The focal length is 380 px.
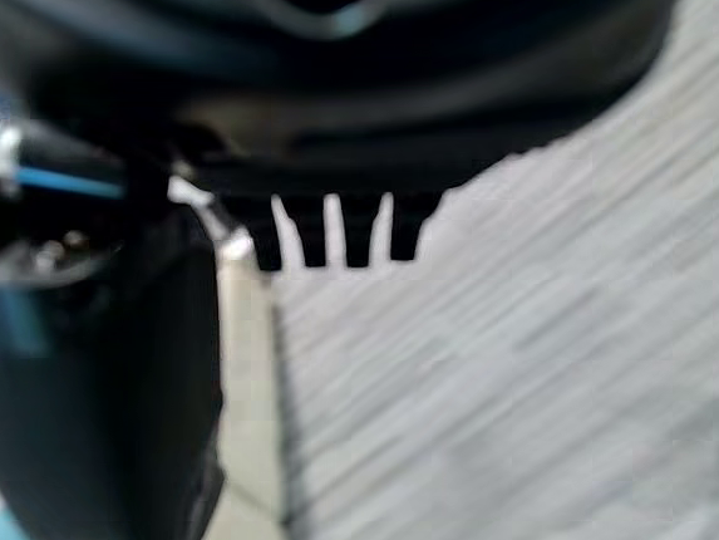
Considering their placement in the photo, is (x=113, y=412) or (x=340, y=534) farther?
(x=340, y=534)

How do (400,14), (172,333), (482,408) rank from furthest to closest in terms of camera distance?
(482,408) > (172,333) > (400,14)

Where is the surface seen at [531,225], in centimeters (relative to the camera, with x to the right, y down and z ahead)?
(46.4, -12.0, 103.7)

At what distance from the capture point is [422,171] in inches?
2.82

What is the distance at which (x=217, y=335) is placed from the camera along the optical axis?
87 mm

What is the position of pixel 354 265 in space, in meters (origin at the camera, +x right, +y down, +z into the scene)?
(-0.002, -0.002, 0.135)

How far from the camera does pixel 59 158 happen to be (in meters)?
0.056

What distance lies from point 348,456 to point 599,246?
0.758m

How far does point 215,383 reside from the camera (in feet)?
0.277

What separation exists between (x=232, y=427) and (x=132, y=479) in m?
0.832

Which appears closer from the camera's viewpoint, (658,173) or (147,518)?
(147,518)

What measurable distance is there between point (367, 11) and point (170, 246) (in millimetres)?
48

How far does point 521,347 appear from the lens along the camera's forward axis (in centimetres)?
81.2

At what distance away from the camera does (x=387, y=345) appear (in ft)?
3.671

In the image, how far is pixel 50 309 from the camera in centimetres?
5.2

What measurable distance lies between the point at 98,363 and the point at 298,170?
4.4cm

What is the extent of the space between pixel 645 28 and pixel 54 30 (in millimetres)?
73

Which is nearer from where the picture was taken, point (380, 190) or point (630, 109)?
point (380, 190)

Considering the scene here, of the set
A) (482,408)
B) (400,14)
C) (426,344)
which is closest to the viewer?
(400,14)

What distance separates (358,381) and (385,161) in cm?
109.3

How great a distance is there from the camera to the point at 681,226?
0.752 m

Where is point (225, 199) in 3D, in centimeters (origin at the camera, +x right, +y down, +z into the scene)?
(-3.3, -1.7, 9.1)

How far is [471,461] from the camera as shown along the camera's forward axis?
730 millimetres
